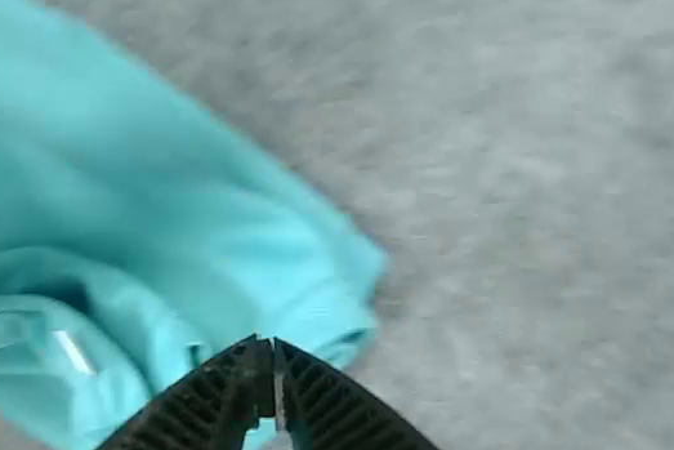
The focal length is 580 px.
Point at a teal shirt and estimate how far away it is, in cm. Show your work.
Location: (119, 250)
Endpoints: (4, 416), (197, 103)
Size in pixels = √((197 - 4)² + (416 - 103)²) = 368 px
Real size ≈ 14.5 cm
Depth = focal length · real size / size in pixels = 580 · 14.5 / 368 = 22.9 cm
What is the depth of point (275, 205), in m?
0.222
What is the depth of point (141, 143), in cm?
21.5
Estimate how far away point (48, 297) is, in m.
0.224
